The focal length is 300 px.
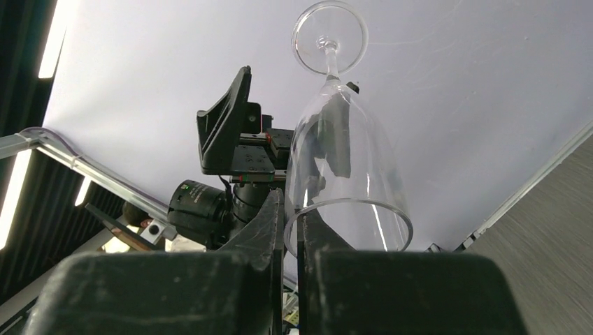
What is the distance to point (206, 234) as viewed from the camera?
0.34m

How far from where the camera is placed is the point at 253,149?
11.30 inches

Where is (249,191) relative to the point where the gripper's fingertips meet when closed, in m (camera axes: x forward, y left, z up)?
(0.145, 0.044, -0.006)

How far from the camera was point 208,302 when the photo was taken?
3.1 cm

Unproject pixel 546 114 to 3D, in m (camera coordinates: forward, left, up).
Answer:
(0.572, -0.475, 0.103)

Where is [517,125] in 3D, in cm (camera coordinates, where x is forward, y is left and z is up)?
(58.5, -42.8, 8.3)

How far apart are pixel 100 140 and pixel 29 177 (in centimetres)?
220.3

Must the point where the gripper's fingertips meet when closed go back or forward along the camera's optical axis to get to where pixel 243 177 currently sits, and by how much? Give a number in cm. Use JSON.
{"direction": "forward", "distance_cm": 10.2}

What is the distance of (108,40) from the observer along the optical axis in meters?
0.60

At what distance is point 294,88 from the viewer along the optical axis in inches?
23.69

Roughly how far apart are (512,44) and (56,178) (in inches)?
123.39

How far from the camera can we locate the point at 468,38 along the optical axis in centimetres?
54.0

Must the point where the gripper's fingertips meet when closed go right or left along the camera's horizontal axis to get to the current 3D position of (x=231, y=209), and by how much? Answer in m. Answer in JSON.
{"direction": "left", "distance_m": 0.072}

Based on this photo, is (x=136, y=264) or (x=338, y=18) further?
(x=338, y=18)

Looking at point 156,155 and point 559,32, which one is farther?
point 156,155

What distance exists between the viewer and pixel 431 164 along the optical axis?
2.072ft

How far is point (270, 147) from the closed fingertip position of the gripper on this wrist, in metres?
0.18

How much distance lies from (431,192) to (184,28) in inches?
23.82

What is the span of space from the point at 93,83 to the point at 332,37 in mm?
641

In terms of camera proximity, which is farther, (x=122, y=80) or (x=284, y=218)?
(x=122, y=80)

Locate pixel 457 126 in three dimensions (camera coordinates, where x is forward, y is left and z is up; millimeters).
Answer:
(598, -317, 83)

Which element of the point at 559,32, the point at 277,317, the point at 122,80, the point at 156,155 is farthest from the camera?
the point at 156,155

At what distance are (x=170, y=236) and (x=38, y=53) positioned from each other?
6.188 feet

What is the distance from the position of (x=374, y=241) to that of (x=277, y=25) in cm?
53.5

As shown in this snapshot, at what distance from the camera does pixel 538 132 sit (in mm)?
585

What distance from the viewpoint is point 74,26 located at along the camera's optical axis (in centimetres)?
59.9

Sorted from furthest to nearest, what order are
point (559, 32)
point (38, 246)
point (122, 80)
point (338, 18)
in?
point (38, 246) > point (122, 80) > point (559, 32) > point (338, 18)
